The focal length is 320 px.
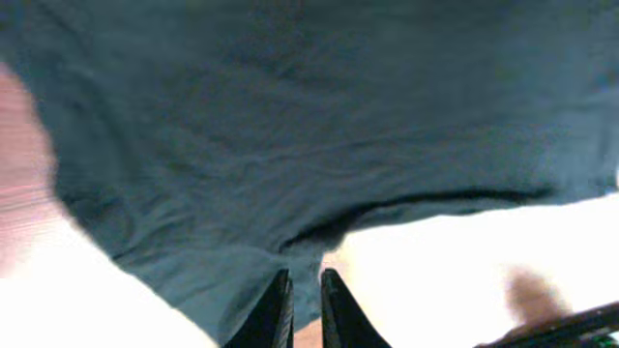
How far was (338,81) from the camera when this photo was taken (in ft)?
0.893

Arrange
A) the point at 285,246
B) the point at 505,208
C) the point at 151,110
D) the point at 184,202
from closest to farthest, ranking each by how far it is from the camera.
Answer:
the point at 151,110, the point at 184,202, the point at 285,246, the point at 505,208

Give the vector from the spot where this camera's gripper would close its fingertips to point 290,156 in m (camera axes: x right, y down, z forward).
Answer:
(-0.017, -0.051, 0.191)

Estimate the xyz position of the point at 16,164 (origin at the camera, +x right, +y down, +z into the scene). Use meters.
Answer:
(-0.234, -0.008, 0.247)

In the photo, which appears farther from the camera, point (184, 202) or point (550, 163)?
point (550, 163)

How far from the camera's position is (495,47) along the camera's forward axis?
0.287 metres

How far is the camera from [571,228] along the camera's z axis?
0.381 metres

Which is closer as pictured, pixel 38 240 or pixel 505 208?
pixel 38 240

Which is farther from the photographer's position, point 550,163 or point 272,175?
point 550,163

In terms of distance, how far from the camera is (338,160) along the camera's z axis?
0.971ft

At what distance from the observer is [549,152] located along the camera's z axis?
1.101 ft

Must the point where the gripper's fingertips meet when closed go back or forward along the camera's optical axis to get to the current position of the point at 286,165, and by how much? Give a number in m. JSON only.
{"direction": "forward", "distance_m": 0.193}

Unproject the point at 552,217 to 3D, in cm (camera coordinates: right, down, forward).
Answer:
(28.9, 5.2, 37.0)

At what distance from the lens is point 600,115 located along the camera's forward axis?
33.3cm

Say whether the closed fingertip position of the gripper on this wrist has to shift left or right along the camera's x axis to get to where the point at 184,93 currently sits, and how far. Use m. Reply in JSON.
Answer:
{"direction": "left", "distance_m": 0.101}

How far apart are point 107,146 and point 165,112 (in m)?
0.055

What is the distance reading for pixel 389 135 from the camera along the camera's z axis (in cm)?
29.7

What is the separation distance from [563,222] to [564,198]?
0.036 meters

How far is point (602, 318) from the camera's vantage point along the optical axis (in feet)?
1.427

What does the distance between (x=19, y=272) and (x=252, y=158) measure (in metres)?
0.229

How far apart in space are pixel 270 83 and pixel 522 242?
34.6cm

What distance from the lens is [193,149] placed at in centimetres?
26.9

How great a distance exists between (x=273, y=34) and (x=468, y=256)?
1.049 ft

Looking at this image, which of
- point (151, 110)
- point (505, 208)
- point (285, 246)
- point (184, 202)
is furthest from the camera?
point (505, 208)

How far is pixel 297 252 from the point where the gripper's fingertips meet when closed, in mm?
229

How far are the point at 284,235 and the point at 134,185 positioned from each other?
0.142 m

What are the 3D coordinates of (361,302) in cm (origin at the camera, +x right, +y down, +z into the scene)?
(5.8, 14.5, 35.7)
